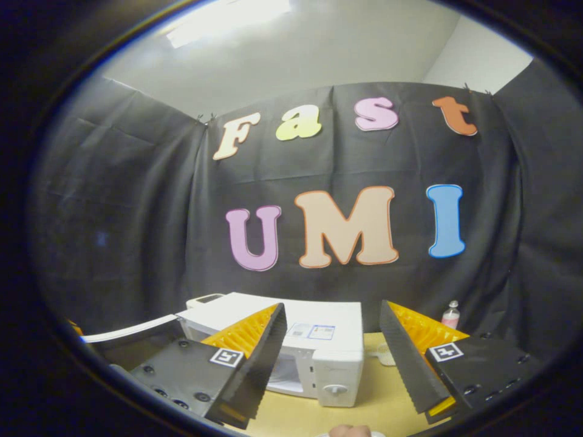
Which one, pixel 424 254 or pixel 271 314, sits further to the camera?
pixel 424 254

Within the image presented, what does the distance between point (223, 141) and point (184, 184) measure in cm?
32.9

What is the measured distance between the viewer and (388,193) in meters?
0.619

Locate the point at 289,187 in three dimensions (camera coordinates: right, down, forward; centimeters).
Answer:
(-0.8, -13.7, 76.0)

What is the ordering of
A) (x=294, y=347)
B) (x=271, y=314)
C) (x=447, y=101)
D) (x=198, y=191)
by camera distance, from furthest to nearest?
(x=198, y=191), (x=447, y=101), (x=294, y=347), (x=271, y=314)

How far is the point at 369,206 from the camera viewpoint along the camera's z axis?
0.642 meters

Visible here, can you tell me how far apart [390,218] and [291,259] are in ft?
1.335

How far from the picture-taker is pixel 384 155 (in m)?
0.632

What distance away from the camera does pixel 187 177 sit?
93.6 cm

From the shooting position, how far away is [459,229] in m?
0.498

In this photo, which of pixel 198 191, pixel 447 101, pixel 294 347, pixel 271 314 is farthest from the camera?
pixel 198 191

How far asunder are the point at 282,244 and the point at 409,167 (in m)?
0.585

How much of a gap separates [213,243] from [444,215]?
981mm

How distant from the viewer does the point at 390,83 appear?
625mm

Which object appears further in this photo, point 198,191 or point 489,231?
point 198,191

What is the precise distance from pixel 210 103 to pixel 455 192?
1694 millimetres

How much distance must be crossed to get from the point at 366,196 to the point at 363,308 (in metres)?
0.475

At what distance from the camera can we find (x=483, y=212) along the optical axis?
1.482 feet

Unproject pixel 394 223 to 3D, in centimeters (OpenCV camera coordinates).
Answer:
(35.3, 1.9, 60.3)

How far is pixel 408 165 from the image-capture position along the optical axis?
1.945 feet

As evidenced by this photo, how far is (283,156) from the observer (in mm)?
784

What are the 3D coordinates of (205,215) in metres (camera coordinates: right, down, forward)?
(-0.434, -0.020, 0.910)

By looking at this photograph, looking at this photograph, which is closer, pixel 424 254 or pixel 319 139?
pixel 424 254
